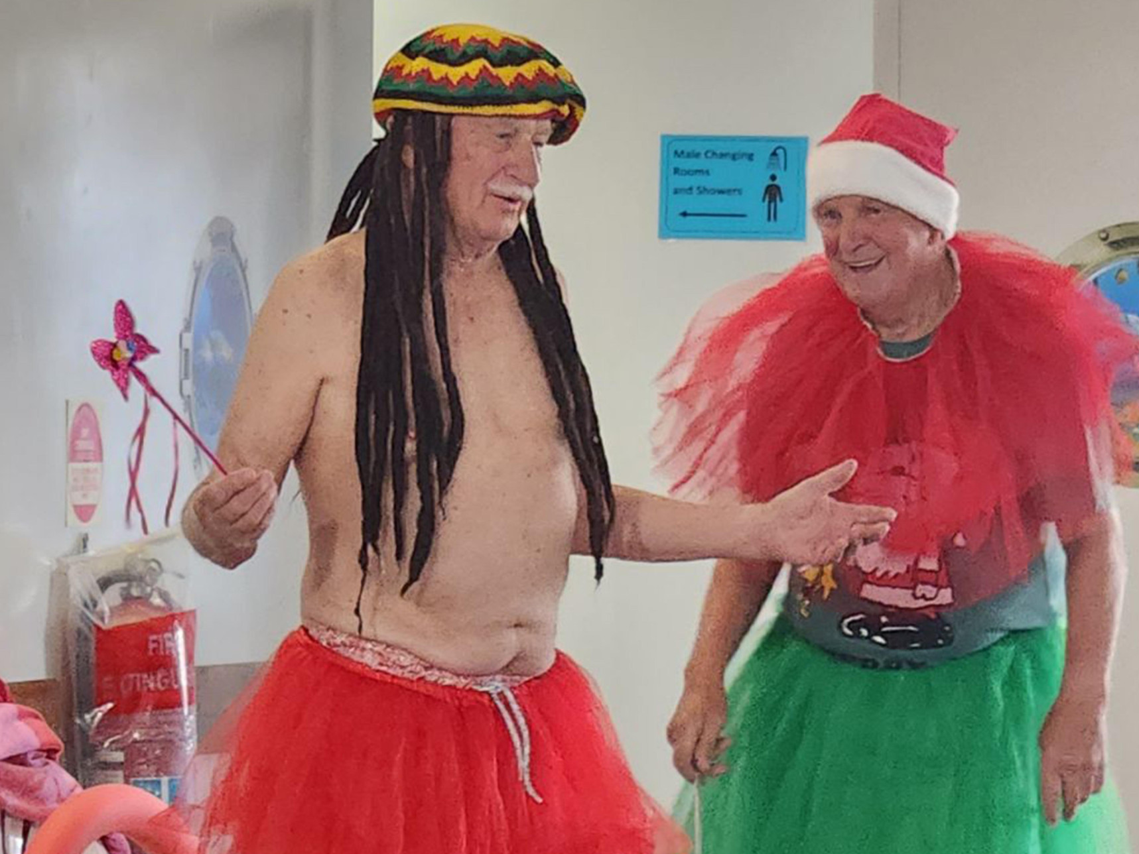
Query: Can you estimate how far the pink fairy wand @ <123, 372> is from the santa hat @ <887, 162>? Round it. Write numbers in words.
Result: one hundred seventeen centimetres
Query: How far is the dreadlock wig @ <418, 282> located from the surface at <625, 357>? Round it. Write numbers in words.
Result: forty-four centimetres
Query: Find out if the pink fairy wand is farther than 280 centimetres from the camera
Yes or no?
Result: yes
